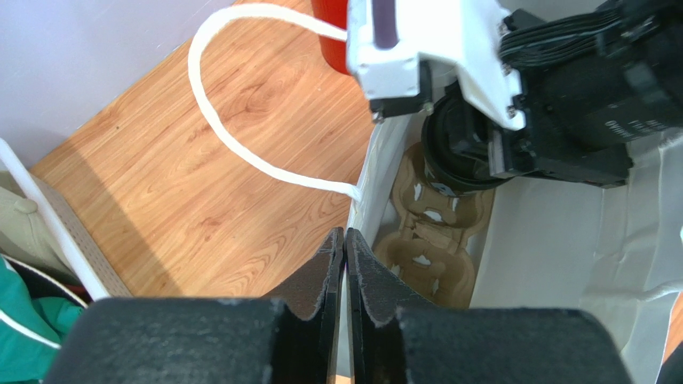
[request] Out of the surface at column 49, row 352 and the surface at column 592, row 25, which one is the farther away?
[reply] the surface at column 49, row 352
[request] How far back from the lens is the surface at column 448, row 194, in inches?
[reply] 13.4 inches
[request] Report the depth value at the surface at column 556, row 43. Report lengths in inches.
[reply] 5.3 inches
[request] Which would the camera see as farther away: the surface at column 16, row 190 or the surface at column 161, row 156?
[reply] the surface at column 161, row 156
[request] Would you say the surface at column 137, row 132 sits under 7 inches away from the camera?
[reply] no
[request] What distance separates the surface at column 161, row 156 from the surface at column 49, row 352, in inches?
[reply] 10.2 inches
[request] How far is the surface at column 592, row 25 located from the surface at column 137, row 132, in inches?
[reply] 20.2 inches
